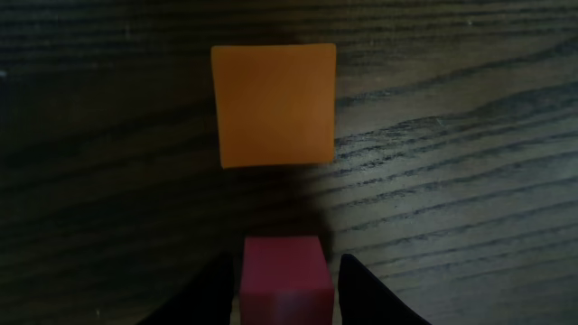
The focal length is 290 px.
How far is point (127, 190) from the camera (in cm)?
9.3
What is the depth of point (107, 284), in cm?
10.2
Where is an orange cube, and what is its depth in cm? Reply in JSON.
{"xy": [274, 105], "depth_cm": 6.1}
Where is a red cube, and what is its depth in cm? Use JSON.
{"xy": [284, 284], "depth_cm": 8.0}
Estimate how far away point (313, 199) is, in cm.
9.9
